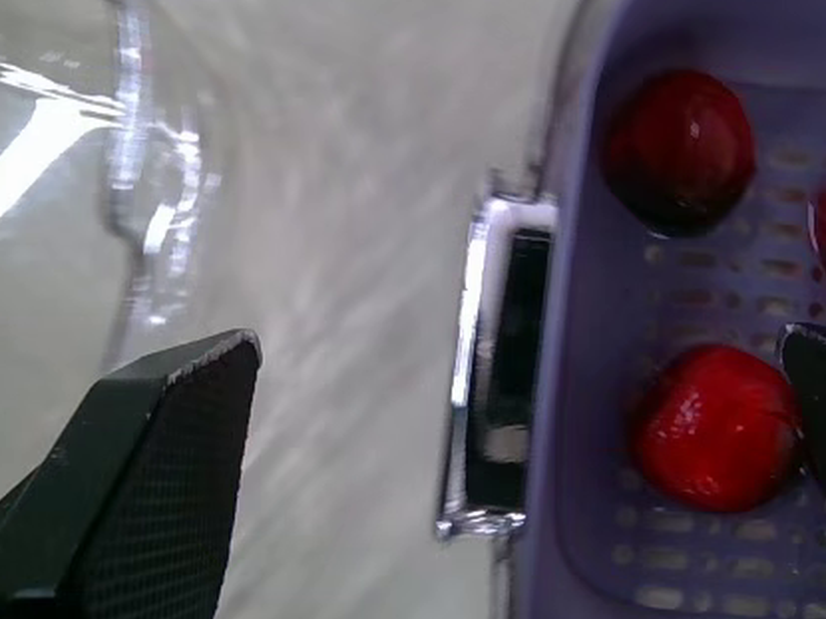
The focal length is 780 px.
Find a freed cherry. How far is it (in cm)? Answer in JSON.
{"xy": [679, 154], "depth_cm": 14.6}
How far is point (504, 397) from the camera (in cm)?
10.7
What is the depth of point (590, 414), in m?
0.162
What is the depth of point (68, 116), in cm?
17.5
